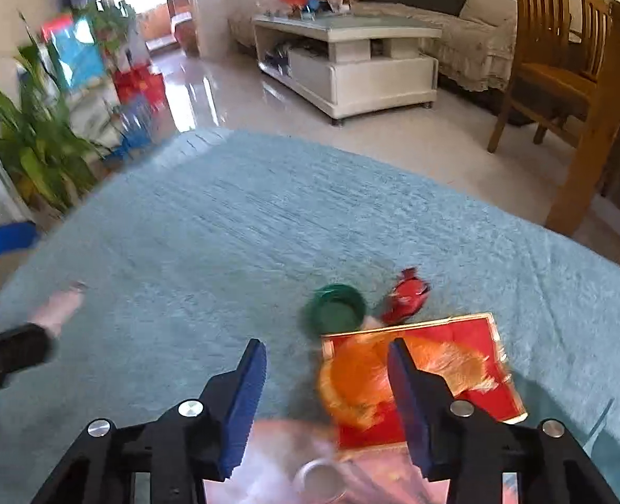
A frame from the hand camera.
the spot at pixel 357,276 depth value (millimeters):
201
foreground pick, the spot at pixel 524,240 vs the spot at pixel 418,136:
spot at pixel 524,240
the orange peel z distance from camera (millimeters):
134
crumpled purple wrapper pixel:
Not found
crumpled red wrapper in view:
Yes
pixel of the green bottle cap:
335,305
